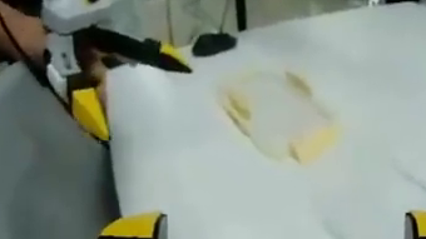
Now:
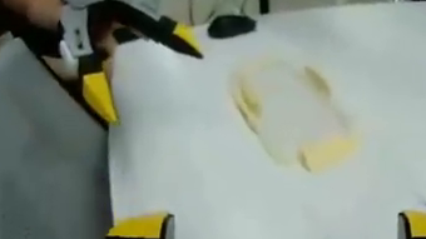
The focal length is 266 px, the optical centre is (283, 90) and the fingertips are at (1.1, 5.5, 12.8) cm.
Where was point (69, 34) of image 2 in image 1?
[56, 57]
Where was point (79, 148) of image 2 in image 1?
[80, 165]
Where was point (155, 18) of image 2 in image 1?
[140, 40]
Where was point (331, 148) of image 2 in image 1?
[319, 142]
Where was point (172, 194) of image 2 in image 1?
[171, 198]
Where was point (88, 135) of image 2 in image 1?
[88, 152]
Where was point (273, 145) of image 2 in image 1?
[265, 144]
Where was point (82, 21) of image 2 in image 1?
[68, 47]
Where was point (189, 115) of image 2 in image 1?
[182, 126]
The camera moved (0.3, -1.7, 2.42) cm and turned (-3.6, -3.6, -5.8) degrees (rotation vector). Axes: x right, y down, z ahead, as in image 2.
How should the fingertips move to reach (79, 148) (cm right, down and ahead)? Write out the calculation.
In image 1: (80, 165)
Lens distortion: significant, but it mostly cancels in the depth
Corrected for the turn = (80, 165) rotated by (3.6, 3.6, 5.8) degrees = (102, 126)
Parallax in x = 102 − 79 = 23 px
Pixels from centre = 102 − 283 = -181 px
Depth = (focal length × move right − pixels from centre × move ahead) / parallax = (266 × 0.3 − (-181) × 2.42) / 23 = (79.8 − (-438.02)) / 23 = 517.82 / 23 = 22.5 cm
Right of the camera ≈ -22.6 cm
Down from the camera ≈ 6.4 cm
Offset = (right, down, depth) − fingertips = (-22.6, 6.4, 22.5) − (1.1, 5.5, 12.8) = (-23.7, 0.9, 9.7) cm
Between the fingers? no
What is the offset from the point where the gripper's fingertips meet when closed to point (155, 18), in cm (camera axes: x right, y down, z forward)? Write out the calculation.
In image 1: (140, 40)
Lens distortion: too large to triangulate
Depth ≈ 26.3 cm
Right of the camera ≈ -14.2 cm
Down from the camera ≈ -8.0 cm
Offset = (right, down, depth) − fingertips = (-14.2, -8.0, 26.3) − (1.1, 5.5, 12.8) = (-15.3, -13.5, 13.5) cm
Between the fingers? no
